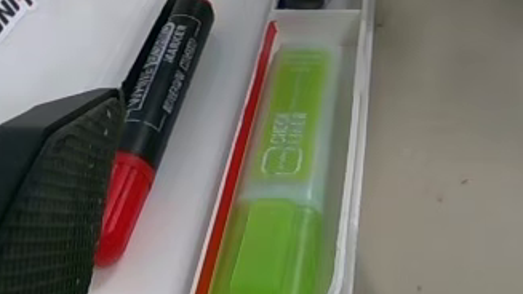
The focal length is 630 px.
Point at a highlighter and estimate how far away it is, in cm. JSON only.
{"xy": [269, 261], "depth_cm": 17.3}
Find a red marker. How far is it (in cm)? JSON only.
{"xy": [165, 74], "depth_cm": 22.7}
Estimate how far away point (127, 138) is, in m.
0.205
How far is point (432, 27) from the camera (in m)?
0.267
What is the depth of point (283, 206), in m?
0.187
